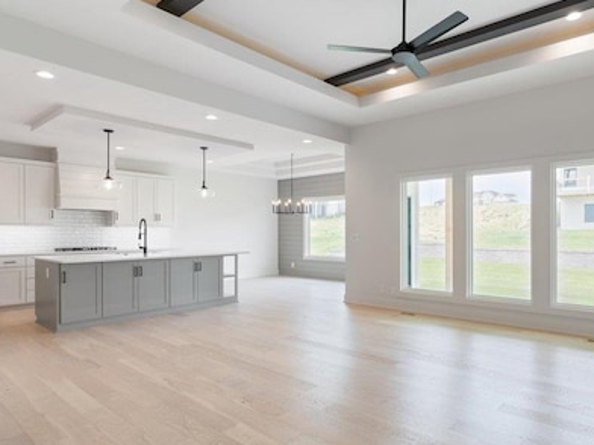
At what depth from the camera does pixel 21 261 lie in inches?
293

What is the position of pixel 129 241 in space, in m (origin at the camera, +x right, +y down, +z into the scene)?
(-3.45, 0.42, 9.21)

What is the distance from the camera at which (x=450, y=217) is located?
5.84m

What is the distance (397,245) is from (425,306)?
1044 mm

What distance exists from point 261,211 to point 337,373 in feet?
27.6

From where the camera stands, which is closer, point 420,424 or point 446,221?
point 420,424

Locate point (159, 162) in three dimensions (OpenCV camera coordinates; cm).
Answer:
(-298, -132, 976)

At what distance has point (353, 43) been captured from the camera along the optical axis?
4.58 m

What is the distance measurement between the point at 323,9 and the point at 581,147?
132 inches

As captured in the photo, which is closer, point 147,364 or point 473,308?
point 147,364

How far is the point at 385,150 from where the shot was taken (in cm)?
663

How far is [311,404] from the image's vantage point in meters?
2.90

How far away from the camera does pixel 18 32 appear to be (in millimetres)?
3902

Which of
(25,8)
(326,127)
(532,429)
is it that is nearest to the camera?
(532,429)

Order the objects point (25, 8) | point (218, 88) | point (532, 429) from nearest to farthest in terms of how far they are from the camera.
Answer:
point (532, 429) < point (25, 8) < point (218, 88)

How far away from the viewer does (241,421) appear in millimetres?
2709

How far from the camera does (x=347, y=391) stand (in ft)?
10.2

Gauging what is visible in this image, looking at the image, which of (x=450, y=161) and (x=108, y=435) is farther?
(x=450, y=161)

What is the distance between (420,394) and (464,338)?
5.96 ft

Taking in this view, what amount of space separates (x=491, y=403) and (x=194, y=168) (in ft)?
29.3

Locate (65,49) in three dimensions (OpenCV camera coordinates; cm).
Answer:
(-207, -158, 414)

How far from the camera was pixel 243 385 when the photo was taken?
3.35 meters

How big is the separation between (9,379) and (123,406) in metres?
1.37
